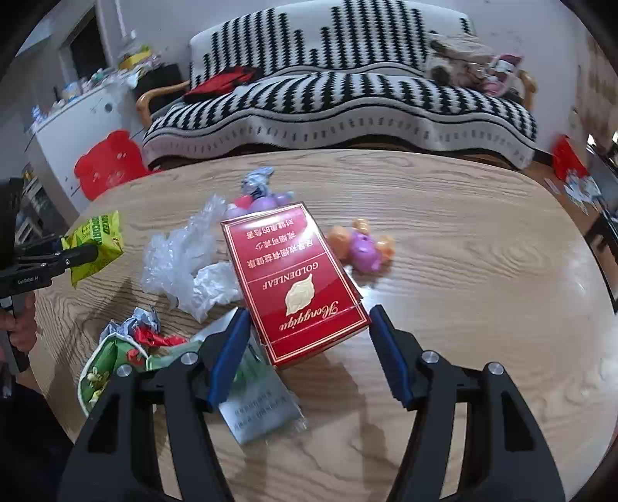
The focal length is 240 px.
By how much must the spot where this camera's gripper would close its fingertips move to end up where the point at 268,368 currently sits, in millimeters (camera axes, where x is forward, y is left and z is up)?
(23, 30, -45)

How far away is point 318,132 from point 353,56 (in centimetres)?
60.0

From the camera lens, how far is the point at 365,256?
0.648 ft

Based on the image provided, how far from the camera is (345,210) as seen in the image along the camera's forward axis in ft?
0.89

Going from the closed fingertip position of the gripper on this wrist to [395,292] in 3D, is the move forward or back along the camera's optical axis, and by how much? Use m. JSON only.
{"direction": "forward", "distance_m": 0.067}

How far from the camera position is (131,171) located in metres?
0.80

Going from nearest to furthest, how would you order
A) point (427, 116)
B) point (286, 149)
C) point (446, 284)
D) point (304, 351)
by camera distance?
point (304, 351) < point (446, 284) < point (427, 116) < point (286, 149)

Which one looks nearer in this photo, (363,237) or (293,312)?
(293,312)

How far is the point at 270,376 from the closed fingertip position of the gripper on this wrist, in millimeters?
60

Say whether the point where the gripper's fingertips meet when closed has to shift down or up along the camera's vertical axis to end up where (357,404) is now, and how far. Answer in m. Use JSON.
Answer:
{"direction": "down", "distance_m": 0.071}

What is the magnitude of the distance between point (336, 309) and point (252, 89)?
3.019 ft

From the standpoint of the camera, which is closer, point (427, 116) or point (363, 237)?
point (363, 237)

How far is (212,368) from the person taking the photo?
0.241ft

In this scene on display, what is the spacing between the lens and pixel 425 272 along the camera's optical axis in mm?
203

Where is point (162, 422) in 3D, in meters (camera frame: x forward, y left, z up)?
(0.137, 0.129, -0.148)

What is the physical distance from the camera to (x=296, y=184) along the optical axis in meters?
0.32

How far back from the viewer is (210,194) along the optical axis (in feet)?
1.12

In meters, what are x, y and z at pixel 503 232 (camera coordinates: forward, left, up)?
(0.216, -0.234, 0.025)

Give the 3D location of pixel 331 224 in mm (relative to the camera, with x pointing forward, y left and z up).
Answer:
(260, -24, 32)

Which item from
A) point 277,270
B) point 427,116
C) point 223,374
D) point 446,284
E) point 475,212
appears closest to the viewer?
point 223,374

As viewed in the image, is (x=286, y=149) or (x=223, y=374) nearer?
(x=223, y=374)

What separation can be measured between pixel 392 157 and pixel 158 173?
500 millimetres

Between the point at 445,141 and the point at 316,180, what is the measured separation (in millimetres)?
575

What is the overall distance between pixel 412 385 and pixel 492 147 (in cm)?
87.2

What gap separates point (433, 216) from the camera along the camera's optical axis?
9.75 inches

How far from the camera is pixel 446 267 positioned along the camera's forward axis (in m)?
0.20

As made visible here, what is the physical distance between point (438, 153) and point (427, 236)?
575 mm
